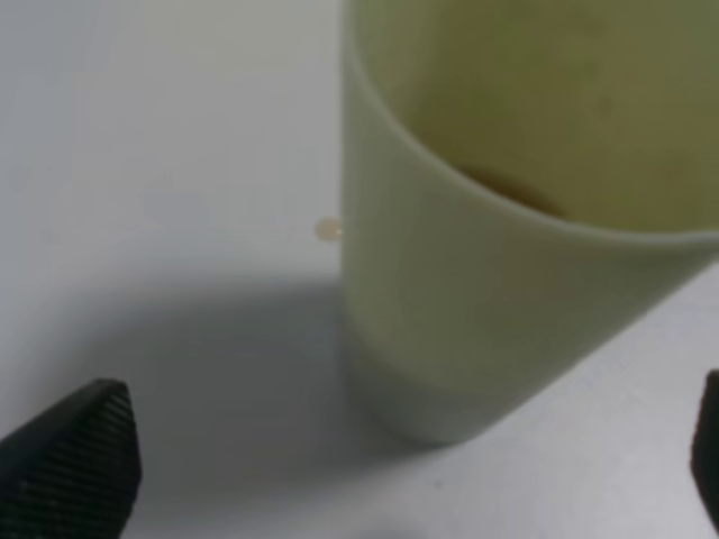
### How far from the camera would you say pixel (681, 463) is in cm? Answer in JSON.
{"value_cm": 19.9}

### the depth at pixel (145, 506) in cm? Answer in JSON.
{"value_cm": 17.1}

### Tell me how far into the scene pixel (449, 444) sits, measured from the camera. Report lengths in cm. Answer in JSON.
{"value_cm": 18.8}

